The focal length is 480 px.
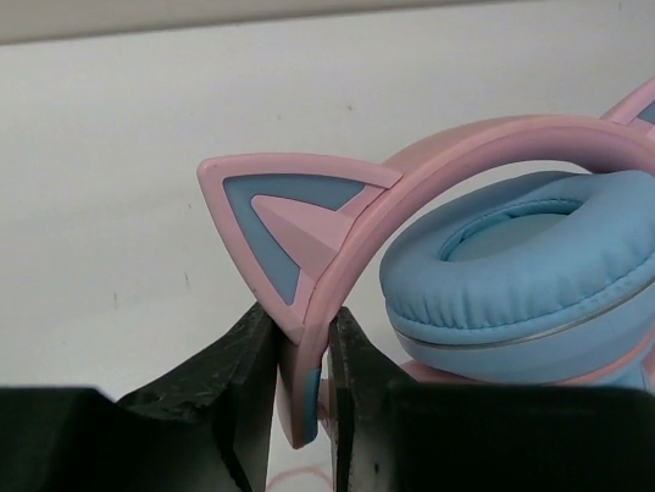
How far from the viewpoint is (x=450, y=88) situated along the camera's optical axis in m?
0.57

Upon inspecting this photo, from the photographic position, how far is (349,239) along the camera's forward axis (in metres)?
0.13

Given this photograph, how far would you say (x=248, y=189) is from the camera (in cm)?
12.0

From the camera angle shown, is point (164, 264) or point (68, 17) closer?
point (164, 264)

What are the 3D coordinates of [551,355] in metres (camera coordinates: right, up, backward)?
(0.059, -0.029, -0.126)

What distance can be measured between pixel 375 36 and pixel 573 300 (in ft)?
1.77

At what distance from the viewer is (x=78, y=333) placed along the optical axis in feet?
1.32

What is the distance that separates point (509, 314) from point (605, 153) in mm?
59

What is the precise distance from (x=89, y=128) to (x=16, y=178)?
0.280 ft

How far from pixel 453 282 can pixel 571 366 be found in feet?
0.13

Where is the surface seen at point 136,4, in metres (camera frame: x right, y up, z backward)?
(-0.212, 0.267, -0.532)

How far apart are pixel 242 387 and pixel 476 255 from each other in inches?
3.54

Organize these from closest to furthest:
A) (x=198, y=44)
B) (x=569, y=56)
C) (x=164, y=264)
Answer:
(x=164, y=264) → (x=198, y=44) → (x=569, y=56)

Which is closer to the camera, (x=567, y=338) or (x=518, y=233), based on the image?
(x=567, y=338)

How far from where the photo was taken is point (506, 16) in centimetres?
63.6

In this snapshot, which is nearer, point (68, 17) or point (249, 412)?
point (249, 412)

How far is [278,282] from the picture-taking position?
12.5 cm

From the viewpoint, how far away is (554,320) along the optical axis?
0.12 metres

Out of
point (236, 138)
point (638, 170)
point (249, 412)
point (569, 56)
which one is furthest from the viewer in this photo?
point (569, 56)

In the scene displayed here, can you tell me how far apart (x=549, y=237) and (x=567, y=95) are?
0.54 metres

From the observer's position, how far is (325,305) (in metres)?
0.13

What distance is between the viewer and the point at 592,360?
0.13 m

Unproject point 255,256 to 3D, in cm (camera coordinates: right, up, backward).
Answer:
(-1.8, -0.3, -12.3)
